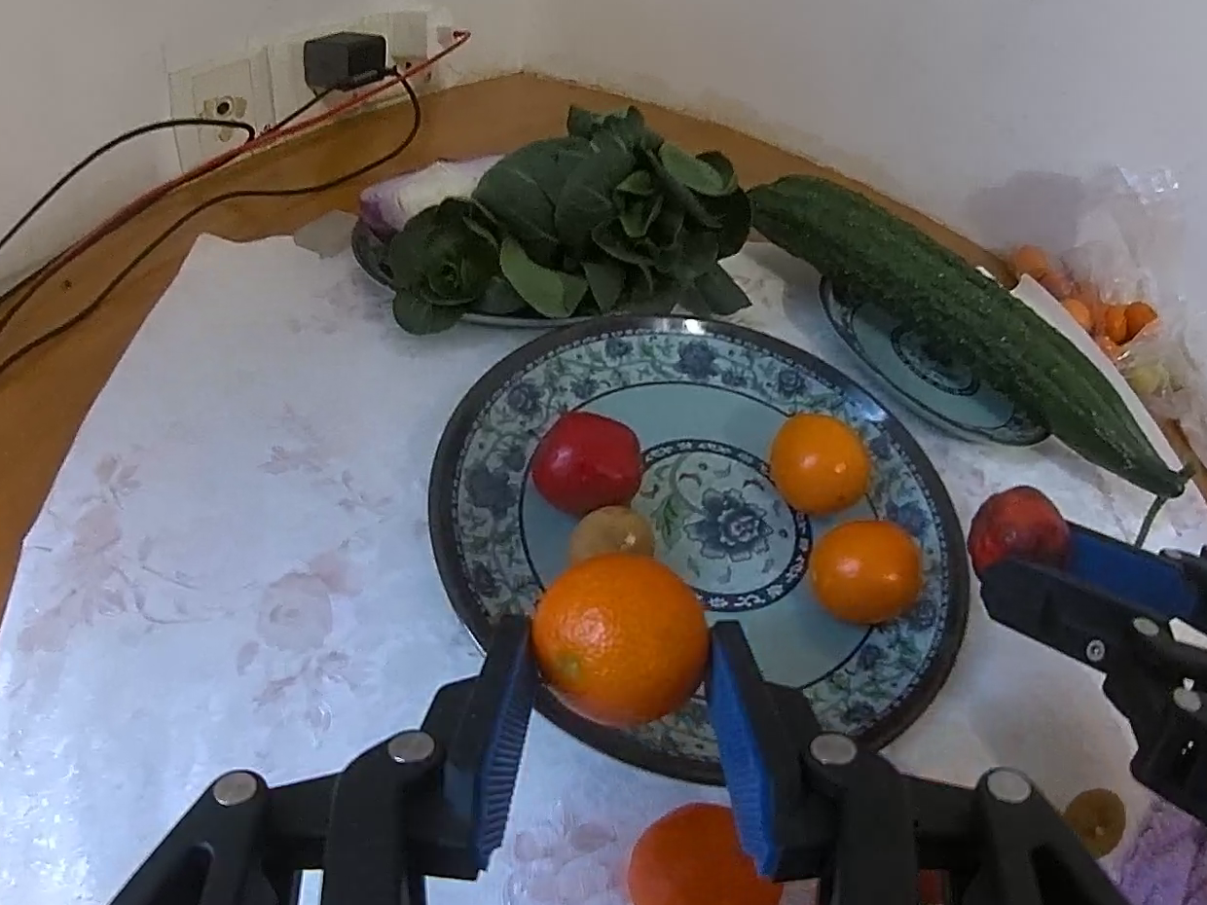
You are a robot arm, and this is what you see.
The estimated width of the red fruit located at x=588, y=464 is 1.2 in.
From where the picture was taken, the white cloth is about 5.9 in away.
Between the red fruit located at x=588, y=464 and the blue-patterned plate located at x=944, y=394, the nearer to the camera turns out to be the red fruit.
